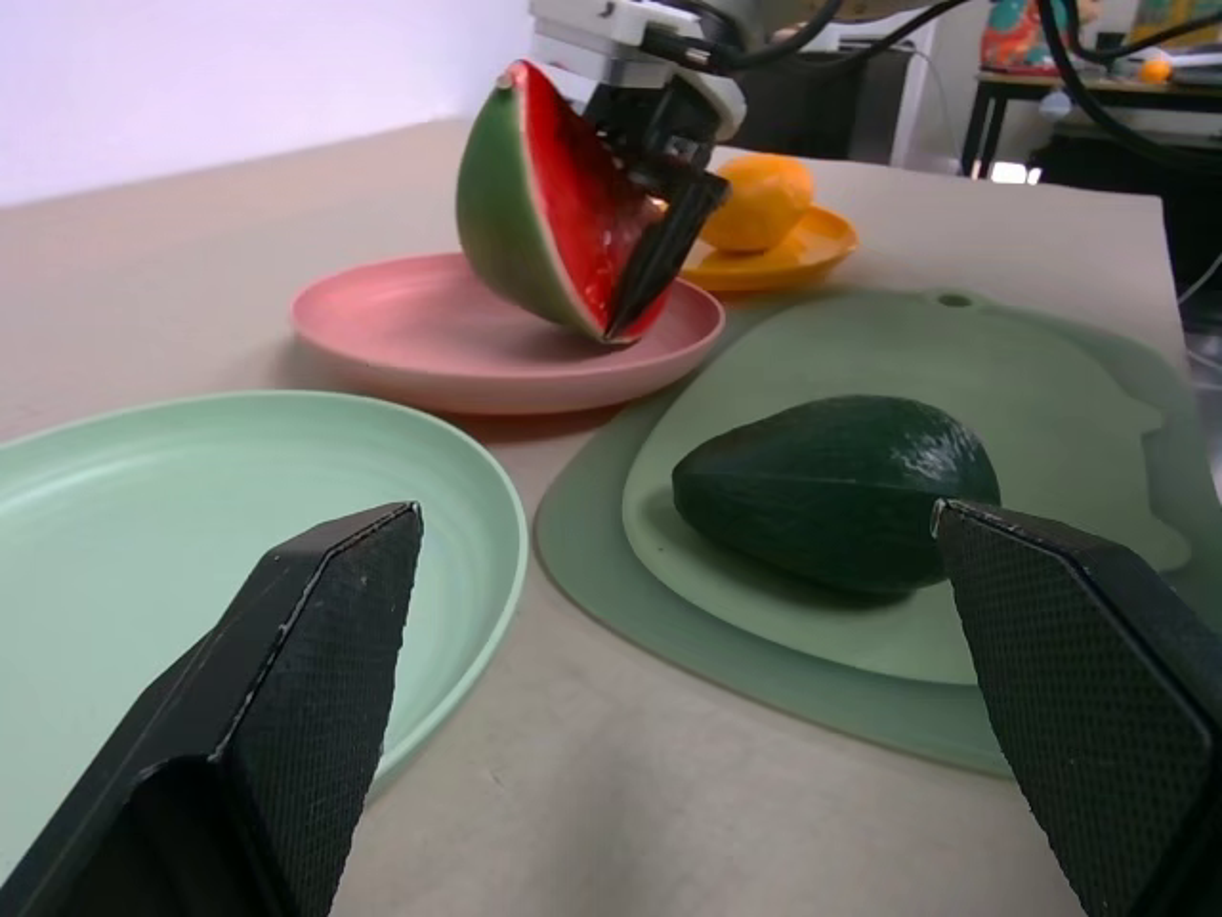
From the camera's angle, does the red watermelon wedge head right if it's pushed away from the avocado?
no

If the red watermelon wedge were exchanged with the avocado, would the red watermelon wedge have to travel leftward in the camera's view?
no

